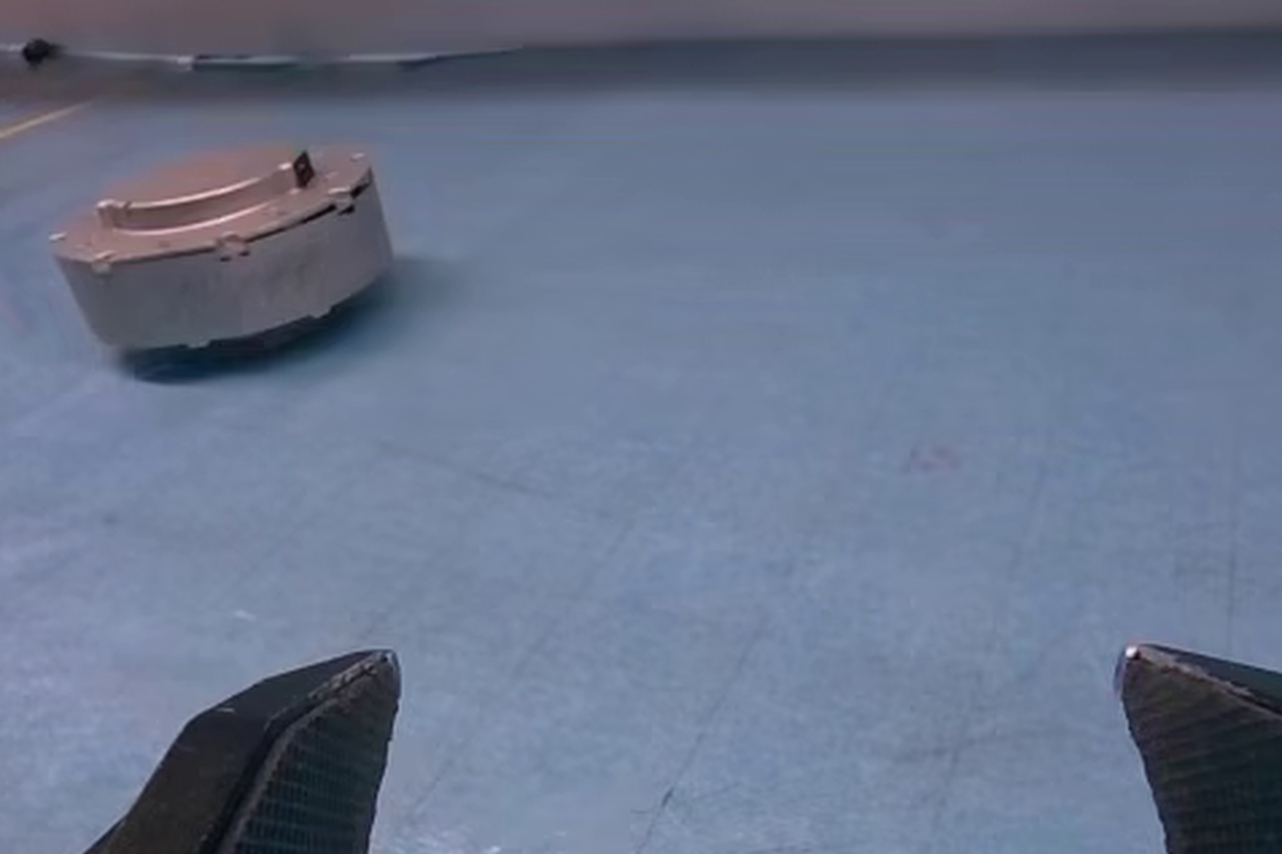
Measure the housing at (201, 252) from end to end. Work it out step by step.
Real span ≈ 9.6 cm
Opposite edges: (70, 287), (380, 206)
Apparent span = √((380 − 70)² + (287 − 206)²) = 320 px
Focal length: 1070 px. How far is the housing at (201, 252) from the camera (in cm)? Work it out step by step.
Depth = focal length × real span / apparent span = 1070 × 9.6 / 320 = 32.1 cm
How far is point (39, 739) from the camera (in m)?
0.217
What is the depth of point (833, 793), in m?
0.177
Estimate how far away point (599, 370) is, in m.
0.313
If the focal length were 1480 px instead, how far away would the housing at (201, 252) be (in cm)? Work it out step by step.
Depth = focal length × real span / apparent span = 1480 × 9.6 / 320 = 44.4 cm
